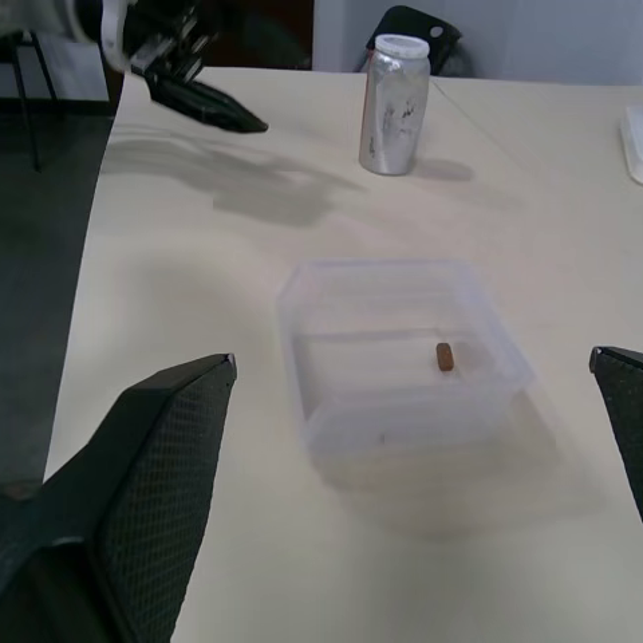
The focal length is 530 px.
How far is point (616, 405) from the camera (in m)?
0.095
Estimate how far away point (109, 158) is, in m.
0.427
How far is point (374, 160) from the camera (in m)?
0.459
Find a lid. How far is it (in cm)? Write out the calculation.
Pixel: (409, 47)
Endpoints: (375, 43), (429, 49)
Apparent size = √((429 - 375)² + (49 - 43)²) = 54 px
True size ≈ 4.4 cm
Depth = focal length · true size / apparent size = 530 · 4.4 / 54 = 43.2 cm
